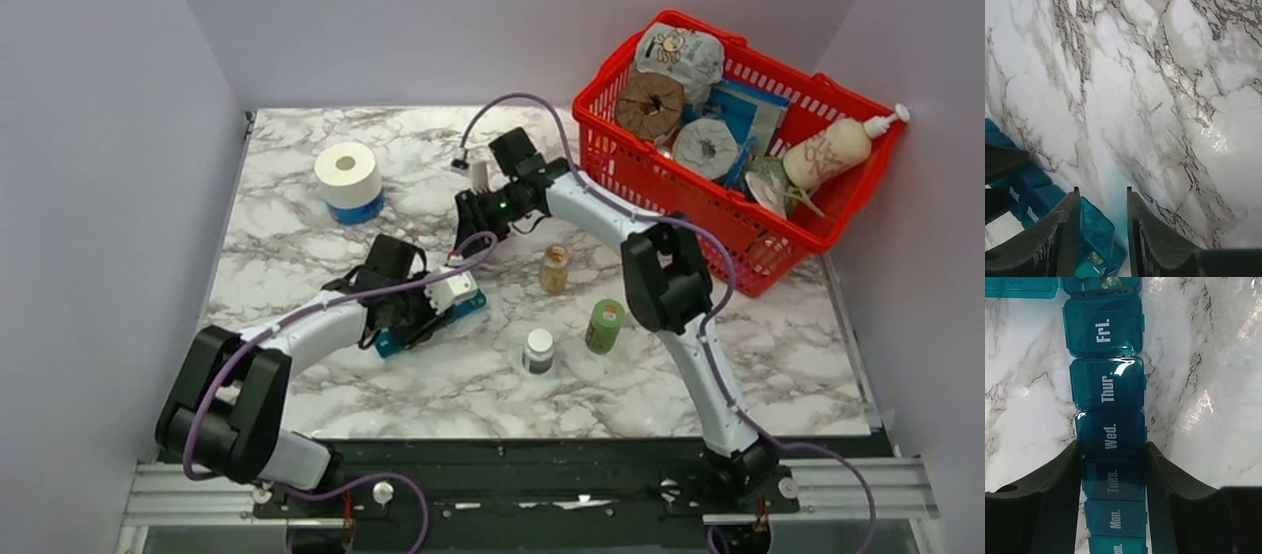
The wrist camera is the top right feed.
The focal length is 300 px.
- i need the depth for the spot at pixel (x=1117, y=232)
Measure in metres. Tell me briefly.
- Seen from the camera, the spot at pixel (x=1117, y=232) lies at a depth of 0.200 metres.
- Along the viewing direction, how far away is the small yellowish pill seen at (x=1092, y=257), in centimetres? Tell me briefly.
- The camera is separated from the small yellowish pill seen at (x=1092, y=257) by 18.1 centimetres.
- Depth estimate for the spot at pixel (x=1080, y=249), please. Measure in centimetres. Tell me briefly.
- The distance from the camera to the spot at pixel (x=1080, y=249) is 18.4 centimetres.
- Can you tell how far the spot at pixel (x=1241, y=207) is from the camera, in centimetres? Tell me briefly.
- Looking through the camera, the spot at pixel (x=1241, y=207) is about 14.5 centimetres away.
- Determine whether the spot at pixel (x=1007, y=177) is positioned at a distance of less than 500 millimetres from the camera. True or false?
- true
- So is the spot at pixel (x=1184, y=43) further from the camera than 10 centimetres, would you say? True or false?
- true
